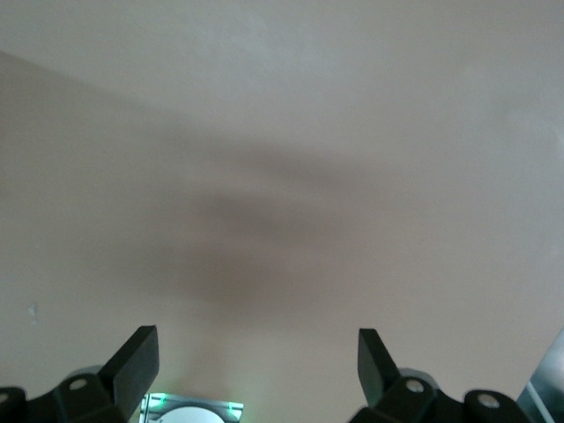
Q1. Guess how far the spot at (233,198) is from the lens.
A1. 53.2 centimetres

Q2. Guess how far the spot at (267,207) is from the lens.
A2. 54.0 centimetres

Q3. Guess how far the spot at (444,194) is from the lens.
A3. 55.6 centimetres

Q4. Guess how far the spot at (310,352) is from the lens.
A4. 64.6 centimetres

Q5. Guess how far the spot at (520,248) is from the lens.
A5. 60.2 centimetres

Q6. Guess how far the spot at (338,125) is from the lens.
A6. 50.6 centimetres

